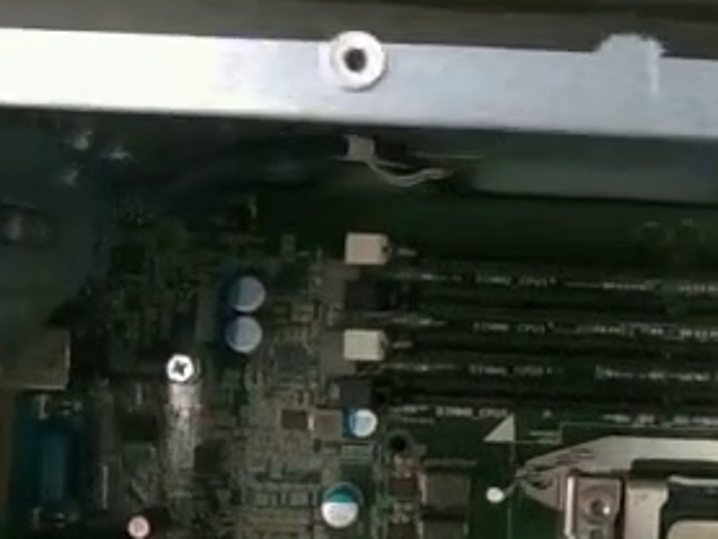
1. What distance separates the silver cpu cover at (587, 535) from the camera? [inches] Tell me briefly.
8.9 inches, roughly.
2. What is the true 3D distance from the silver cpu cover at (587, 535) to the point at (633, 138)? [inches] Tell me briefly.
6.3 inches
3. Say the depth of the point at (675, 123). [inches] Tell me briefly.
About 3.3 inches from the camera.
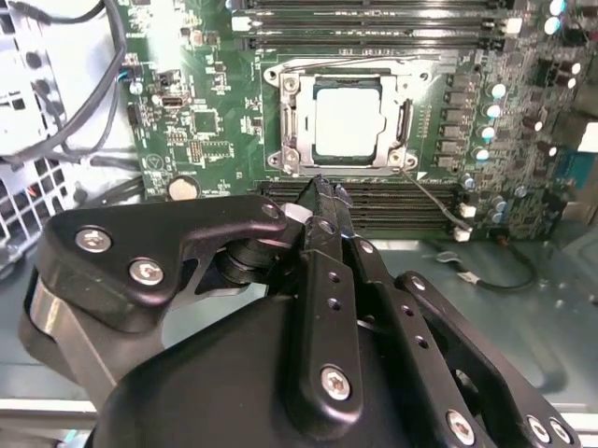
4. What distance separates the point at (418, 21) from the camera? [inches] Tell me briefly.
8.3 inches, roughly.
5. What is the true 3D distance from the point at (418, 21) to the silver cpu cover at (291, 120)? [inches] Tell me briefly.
3.7 inches
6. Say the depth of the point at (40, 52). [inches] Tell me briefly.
About 9.4 inches from the camera.
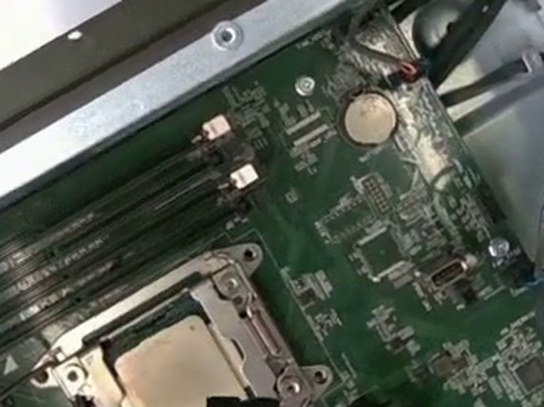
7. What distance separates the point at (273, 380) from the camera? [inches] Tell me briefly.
10.3 inches, roughly.
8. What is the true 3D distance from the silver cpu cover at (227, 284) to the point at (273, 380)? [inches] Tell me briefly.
1.6 inches
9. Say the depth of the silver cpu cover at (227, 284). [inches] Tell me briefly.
About 10.2 inches from the camera.
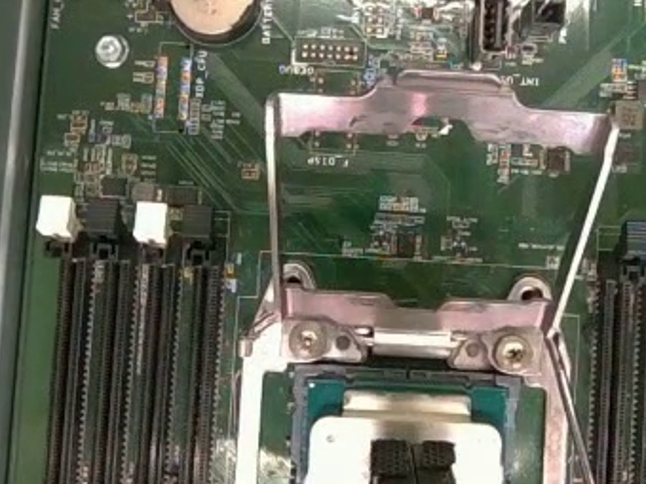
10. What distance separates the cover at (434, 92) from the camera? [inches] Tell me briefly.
4.8 inches, roughly.
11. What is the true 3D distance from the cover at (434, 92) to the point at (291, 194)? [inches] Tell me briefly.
2.5 inches
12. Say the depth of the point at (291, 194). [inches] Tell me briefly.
About 7.0 inches from the camera.
